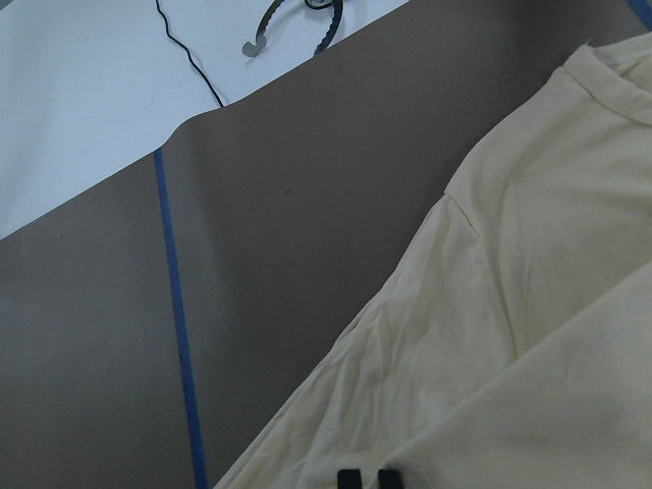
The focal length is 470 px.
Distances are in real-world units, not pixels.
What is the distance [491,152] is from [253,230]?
0.629ft

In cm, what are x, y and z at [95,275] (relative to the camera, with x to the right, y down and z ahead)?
(-22.0, 3.1, 44.7)

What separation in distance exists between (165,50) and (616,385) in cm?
69.4

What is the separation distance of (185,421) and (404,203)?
0.755ft

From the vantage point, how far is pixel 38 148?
2.439 ft

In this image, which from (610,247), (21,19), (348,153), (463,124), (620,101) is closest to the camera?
(610,247)

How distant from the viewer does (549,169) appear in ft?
0.99

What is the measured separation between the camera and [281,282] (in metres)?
0.36

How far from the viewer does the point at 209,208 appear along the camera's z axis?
0.41 m

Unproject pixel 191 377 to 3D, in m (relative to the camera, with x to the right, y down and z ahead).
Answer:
(-0.106, 0.104, 0.365)

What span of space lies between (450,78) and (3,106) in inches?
32.68

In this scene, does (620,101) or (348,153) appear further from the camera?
(348,153)

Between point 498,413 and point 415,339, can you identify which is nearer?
point 498,413

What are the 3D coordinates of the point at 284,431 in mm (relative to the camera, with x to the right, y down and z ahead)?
(-28, 126, 315)

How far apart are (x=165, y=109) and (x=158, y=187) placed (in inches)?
9.57

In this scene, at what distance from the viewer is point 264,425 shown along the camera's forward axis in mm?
328

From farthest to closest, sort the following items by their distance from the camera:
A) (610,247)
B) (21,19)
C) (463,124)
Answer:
1. (21,19)
2. (463,124)
3. (610,247)

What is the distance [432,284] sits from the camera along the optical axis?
0.31m

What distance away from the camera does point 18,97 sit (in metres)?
0.82

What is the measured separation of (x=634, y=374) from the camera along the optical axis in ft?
0.73

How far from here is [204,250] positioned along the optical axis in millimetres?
401

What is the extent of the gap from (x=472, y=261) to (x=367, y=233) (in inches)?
3.05
